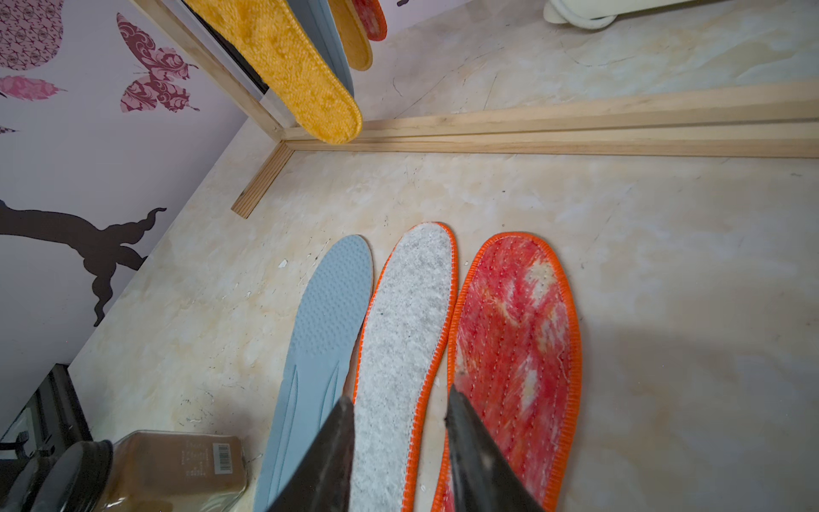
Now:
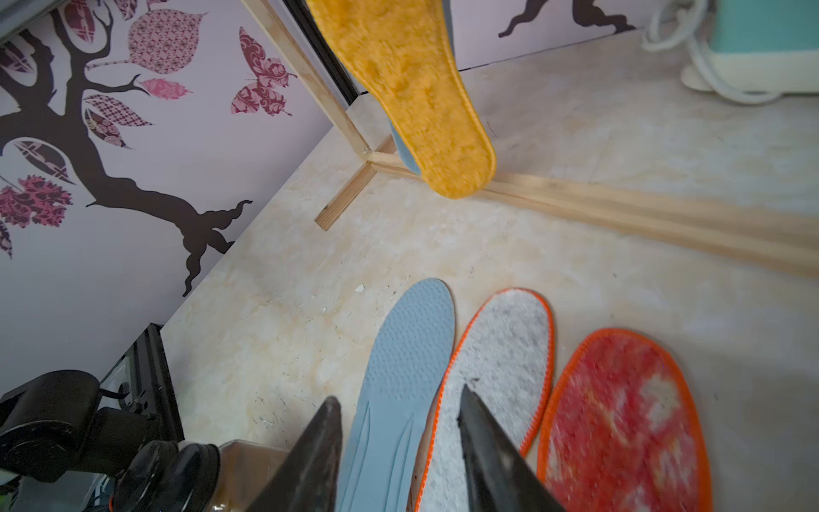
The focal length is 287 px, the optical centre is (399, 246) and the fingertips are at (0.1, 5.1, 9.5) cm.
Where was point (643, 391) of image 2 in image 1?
[527, 277]
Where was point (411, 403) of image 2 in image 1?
[336, 353]
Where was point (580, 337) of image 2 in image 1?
[477, 248]
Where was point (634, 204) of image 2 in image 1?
[506, 120]
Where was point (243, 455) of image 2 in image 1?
[147, 444]
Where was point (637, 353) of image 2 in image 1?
[520, 248]
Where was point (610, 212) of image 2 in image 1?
[494, 136]
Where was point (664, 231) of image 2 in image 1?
[536, 142]
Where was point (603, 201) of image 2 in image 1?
[484, 124]
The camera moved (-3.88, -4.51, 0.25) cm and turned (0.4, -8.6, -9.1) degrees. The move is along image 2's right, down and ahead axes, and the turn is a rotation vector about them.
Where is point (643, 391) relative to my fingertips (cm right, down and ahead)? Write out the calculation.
In image 1: (527, 277)
Lens distortion: small, but non-square pixels can throw off triangulation
Depth: about 17.2 cm
Right of the camera: about 14.7 cm
Down from the camera: about 8.1 cm
Offset = (right, down, depth) - fingertips = (14.7, 8.1, 17.2) - (0.1, 5.1, 9.5) = (14.6, 3.0, 7.7) cm
Between the fingers? no
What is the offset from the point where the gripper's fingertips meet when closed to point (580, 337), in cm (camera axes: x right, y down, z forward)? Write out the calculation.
In image 1: (477, 248)
Lens distortion: small, but non-square pixels can throw off triangulation
Depth: about 20.9 cm
Right of the camera: about 13.2 cm
Down from the camera: about 6.2 cm
Offset = (right, down, depth) - fingertips = (13.2, 6.2, 20.9) - (0.1, 5.1, 9.5) = (13.1, 1.1, 11.4) cm
Between the fingers? no
